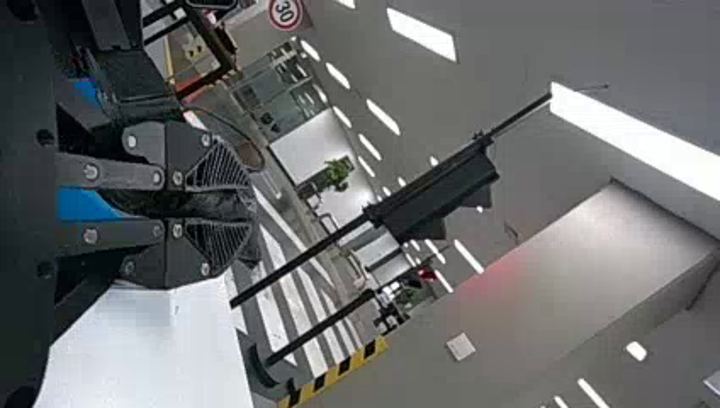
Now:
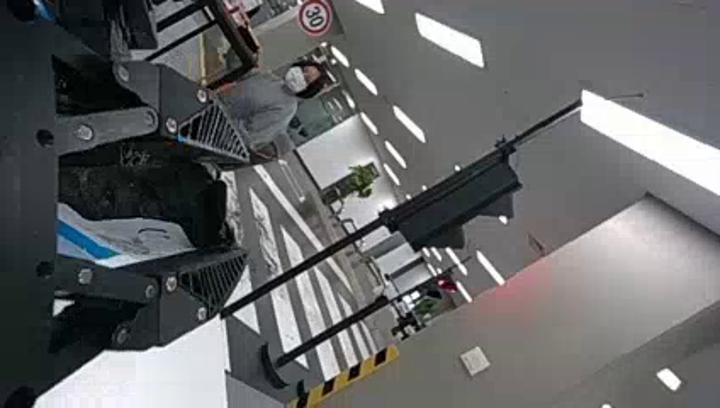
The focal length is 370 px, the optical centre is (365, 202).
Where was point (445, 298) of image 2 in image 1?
[425, 287]
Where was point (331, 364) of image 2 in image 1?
[319, 361]
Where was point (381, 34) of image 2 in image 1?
[353, 29]
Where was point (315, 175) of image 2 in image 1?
[289, 171]
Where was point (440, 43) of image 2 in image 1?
[413, 38]
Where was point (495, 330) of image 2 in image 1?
[478, 317]
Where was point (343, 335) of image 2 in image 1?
[329, 332]
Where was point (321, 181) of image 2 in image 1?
[296, 176]
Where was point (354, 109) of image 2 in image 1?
[326, 103]
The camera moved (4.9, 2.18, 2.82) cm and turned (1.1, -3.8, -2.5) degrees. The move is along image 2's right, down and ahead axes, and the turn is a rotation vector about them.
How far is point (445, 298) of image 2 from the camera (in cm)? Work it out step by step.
Same point in image 1: (425, 287)
Lens distortion: small
With the camera's turn undone = (425, 287) rotated by (-1.1, 3.8, 2.5) degrees = (447, 299)
Shift in x = 447 - 445 = 2 px, too small to triangulate
Estimated depth ≈ 864.4 cm
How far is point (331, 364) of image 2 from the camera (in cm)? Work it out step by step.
Same point in image 1: (319, 361)
Lens distortion: small
With the camera's turn undone = (319, 361) rotated by (-1.1, 3.8, 2.5) degrees = (336, 367)
Shift in x = 336 - 331 = 5 px, too small to triangulate
Estimated depth ≈ 368.6 cm
